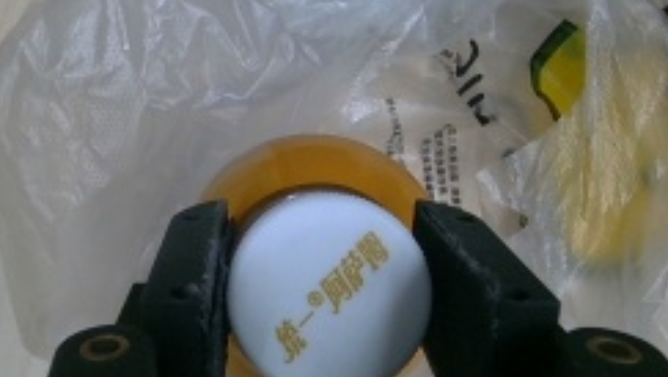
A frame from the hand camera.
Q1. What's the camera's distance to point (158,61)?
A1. Approx. 0.149 m

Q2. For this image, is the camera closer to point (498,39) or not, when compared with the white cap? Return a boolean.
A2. False

